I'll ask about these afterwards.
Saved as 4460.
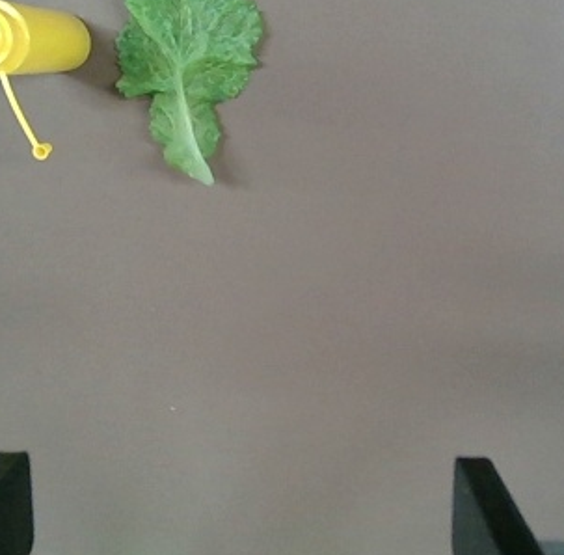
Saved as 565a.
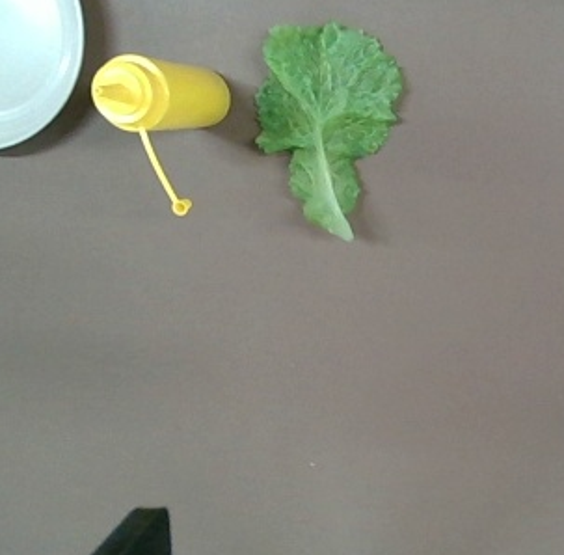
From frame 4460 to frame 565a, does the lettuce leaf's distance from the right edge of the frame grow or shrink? shrink
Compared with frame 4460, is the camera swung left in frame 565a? yes
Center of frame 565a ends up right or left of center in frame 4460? left
